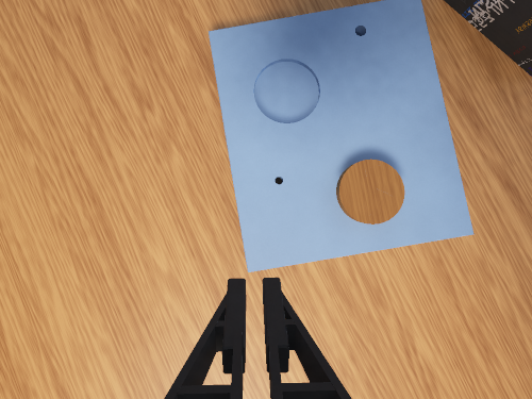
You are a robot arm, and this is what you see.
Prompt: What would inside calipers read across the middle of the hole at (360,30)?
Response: roughly 0.8cm

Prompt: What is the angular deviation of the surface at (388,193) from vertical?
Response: roughly 90 deg

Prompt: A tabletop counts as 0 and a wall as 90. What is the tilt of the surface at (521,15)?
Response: roughly 90 deg

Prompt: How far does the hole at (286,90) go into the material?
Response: roughly 0.6cm

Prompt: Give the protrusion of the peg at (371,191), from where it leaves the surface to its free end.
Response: roughly 1.2cm

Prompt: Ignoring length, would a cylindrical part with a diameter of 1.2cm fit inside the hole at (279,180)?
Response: no

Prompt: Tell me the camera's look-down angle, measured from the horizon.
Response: roughly 90 deg

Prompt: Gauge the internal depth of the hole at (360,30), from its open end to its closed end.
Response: roughly 1.2cm

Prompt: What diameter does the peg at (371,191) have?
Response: roughly 4.6cm

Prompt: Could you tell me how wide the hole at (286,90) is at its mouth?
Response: roughly 5.0cm

